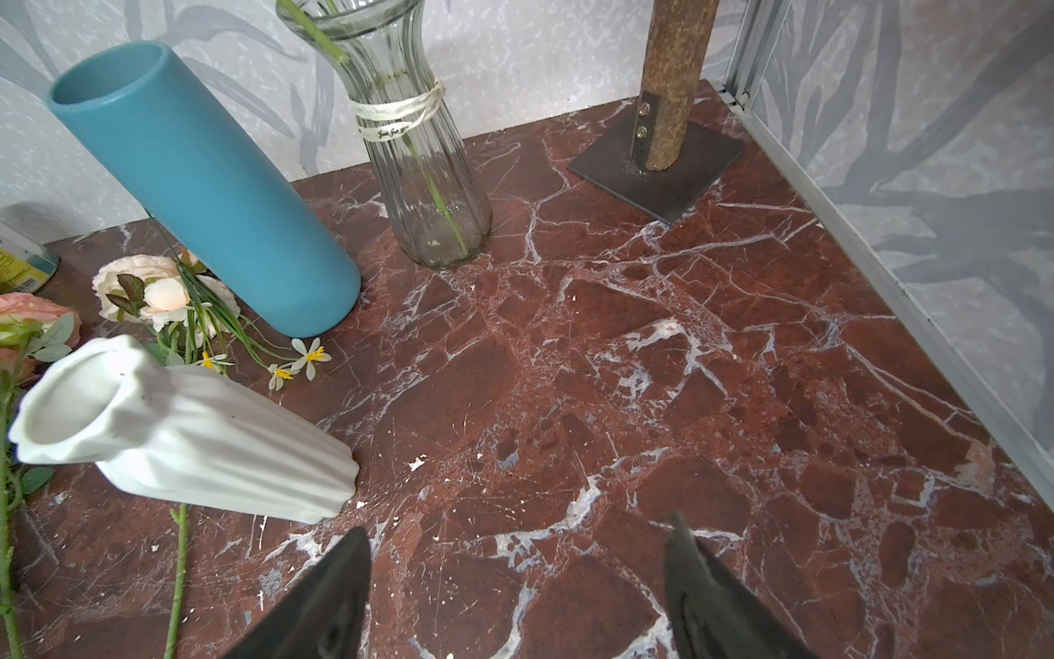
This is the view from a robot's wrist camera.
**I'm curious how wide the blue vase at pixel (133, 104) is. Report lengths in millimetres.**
~81 millimetres

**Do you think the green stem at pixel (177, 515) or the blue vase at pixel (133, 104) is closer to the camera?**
the blue vase

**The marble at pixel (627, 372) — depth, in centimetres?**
~31.5 centimetres

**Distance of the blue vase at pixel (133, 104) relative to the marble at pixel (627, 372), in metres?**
~0.359 metres

